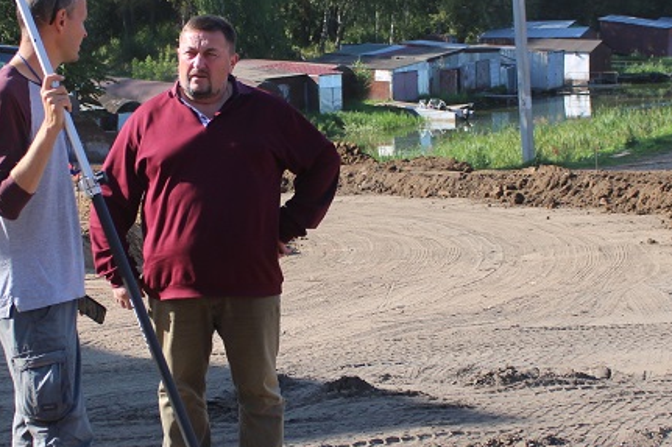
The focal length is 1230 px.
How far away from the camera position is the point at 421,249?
586 inches

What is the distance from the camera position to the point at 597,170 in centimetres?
2203

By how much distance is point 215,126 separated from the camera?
4.89 m

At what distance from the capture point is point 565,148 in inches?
1036

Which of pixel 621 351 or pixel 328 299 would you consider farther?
pixel 328 299

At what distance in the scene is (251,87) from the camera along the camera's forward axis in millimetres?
5123

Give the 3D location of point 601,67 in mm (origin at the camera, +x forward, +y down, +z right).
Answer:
(65819, -8185, 13902)

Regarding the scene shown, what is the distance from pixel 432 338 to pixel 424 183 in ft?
36.1

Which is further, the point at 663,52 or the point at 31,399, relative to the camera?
the point at 663,52

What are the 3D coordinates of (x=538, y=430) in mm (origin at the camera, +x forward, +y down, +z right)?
(6886, 1151, 1123)

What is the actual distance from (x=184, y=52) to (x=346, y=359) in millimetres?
4556

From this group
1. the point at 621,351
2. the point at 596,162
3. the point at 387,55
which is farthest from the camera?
the point at 387,55

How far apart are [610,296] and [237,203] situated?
753 centimetres

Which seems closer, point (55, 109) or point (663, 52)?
point (55, 109)

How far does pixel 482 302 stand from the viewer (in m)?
11.5

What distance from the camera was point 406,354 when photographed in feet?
30.4

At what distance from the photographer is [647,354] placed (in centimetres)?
920

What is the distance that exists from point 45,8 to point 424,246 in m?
11.1

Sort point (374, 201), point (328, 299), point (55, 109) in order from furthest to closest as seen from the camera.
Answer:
point (374, 201), point (328, 299), point (55, 109)

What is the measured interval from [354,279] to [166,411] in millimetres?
7875

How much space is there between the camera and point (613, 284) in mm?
12378

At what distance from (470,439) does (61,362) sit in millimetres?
3046

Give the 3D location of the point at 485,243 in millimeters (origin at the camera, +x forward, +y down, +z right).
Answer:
(15193, 250, 1826)
